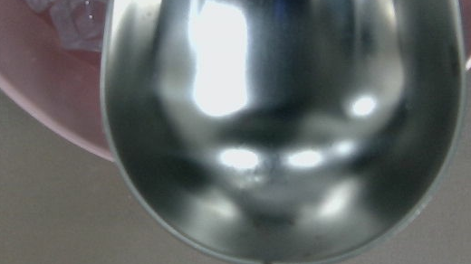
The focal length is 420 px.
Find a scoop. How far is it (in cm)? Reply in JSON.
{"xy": [283, 120], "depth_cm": 13.5}
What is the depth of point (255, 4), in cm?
14.2
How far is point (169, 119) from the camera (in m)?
0.130
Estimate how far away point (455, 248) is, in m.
0.266
